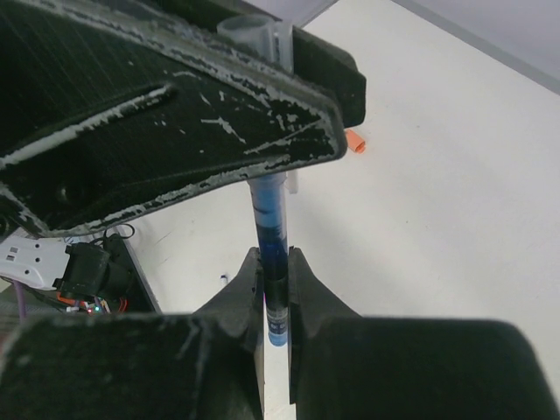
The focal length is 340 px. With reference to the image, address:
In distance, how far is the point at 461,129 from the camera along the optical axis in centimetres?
53.9

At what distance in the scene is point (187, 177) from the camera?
0.078 metres

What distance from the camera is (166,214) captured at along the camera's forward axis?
64.1 cm

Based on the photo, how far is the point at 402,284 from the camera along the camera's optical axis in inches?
18.79

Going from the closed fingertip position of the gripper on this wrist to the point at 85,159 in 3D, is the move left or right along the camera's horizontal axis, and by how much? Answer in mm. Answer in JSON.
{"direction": "left", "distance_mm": 45}

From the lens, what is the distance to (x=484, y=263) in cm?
45.7

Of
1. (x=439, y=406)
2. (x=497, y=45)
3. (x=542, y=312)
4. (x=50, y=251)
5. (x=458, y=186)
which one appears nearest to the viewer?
(x=439, y=406)

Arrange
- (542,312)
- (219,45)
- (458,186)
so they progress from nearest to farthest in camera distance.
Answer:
(219,45) → (542,312) → (458,186)

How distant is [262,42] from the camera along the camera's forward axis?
7.2 centimetres

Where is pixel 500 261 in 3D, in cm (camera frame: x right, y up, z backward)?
(29.5, -6.5, -45.3)

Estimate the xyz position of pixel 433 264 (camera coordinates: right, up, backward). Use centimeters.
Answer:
(21.4, -7.3, -47.6)

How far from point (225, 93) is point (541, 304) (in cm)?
51.0

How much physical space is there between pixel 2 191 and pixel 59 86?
29 millimetres

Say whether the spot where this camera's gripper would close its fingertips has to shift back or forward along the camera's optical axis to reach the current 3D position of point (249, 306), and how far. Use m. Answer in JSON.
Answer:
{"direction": "back", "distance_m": 0.068}

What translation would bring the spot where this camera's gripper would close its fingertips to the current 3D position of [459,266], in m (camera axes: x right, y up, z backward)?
(0.247, -0.057, -0.315)

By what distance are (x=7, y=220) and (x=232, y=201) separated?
52.6 cm

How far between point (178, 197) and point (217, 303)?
2.8 cm

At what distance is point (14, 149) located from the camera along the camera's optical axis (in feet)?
0.250

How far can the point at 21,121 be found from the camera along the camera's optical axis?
76mm

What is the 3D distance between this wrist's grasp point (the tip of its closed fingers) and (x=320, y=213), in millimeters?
410

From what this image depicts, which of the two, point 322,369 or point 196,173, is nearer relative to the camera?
point 322,369

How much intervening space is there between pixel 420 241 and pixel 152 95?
0.488 meters

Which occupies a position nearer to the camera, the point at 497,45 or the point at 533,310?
the point at 533,310

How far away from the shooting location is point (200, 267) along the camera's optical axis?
57.8 cm

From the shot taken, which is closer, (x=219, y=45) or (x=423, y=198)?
(x=219, y=45)

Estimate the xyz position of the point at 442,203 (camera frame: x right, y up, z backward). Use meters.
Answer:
(0.239, 0.013, -0.504)
